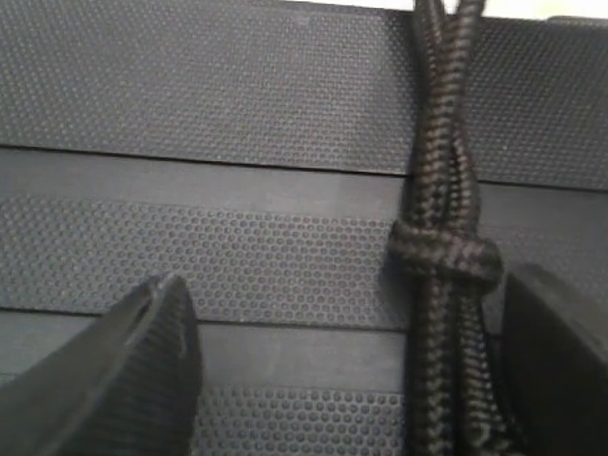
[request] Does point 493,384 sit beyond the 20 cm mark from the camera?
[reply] nope
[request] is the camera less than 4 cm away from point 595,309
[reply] nope
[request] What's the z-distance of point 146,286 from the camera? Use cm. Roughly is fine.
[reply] about 11 cm
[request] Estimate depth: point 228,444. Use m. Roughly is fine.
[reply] about 0.12 m
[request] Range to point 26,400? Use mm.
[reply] about 79 mm
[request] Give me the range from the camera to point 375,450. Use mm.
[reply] about 117 mm
